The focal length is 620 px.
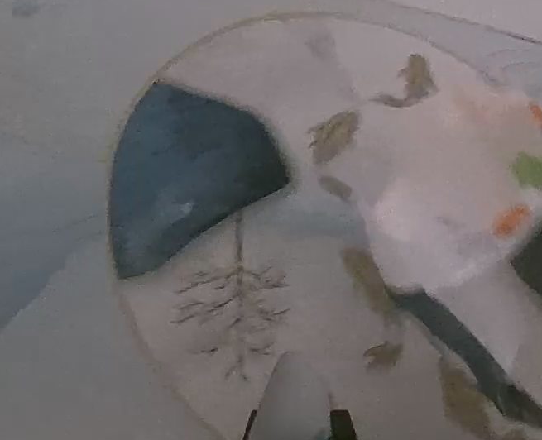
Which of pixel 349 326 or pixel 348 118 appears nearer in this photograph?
pixel 349 326

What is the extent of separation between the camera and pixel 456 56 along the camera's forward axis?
1.087 feet

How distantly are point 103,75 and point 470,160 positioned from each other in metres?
0.166

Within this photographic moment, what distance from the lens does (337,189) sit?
259mm

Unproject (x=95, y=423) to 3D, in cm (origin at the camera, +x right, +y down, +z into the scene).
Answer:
(-5.7, 6.4, 18.6)

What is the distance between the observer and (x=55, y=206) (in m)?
0.221

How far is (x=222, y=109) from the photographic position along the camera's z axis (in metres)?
0.265

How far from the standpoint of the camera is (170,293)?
216 mm

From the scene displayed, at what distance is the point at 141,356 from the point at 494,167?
12.6 cm

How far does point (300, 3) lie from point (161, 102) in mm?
107

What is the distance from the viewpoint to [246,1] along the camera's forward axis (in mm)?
306

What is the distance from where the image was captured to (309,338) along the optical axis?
0.221 meters

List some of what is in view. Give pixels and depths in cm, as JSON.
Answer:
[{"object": "pack", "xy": [469, 189], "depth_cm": 15.5}]

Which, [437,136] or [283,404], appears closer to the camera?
[283,404]

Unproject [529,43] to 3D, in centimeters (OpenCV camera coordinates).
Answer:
(16.4, -11.7, 36.5)

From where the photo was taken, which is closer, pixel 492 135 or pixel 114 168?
pixel 492 135

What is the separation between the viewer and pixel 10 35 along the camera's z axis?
0.256 metres
